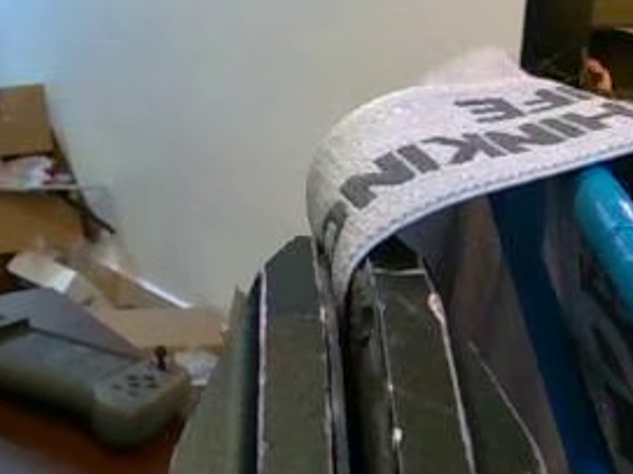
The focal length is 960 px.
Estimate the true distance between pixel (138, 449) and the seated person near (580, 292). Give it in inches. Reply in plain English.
I can't find the seated person in this picture.

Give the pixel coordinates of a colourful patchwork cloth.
I'd need a view that shows the colourful patchwork cloth, and this one doesn't.

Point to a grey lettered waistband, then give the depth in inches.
(465, 145), 4.1 inches

